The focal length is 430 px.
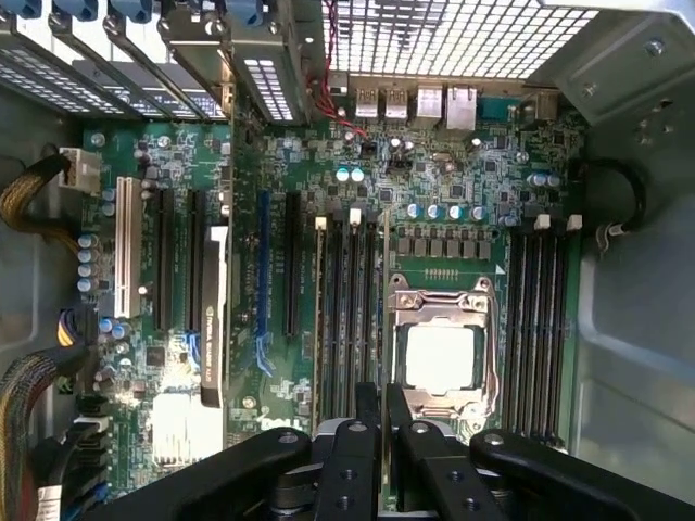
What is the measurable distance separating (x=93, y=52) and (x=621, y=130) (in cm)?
26.7

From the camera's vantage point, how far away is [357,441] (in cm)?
10.1

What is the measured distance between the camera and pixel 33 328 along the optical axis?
0.241 metres

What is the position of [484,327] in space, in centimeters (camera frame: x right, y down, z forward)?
(8.8, 4.0, 27.3)

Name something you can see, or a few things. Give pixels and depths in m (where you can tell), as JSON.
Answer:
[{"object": "ram", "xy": [388, 292]}, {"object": "processor", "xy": [440, 359], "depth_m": 0.271}]

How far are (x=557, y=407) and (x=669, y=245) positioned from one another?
0.128 metres

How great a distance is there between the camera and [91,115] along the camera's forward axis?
0.262m

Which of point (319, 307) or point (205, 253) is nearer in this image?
point (205, 253)

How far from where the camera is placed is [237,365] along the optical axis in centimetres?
21.7

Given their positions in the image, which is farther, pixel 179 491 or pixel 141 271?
pixel 141 271

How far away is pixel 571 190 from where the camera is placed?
0.905 ft

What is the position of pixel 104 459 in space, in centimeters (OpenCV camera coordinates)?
(-15.6, 12.6, 27.3)

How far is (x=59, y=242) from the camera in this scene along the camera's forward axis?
258 millimetres

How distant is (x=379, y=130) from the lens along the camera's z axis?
0.271 m

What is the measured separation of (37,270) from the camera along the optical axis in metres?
0.243

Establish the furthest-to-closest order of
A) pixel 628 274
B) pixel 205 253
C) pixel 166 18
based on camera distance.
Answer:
pixel 628 274 → pixel 205 253 → pixel 166 18

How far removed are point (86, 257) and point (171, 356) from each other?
8.1 cm

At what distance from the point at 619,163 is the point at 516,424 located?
0.566 feet
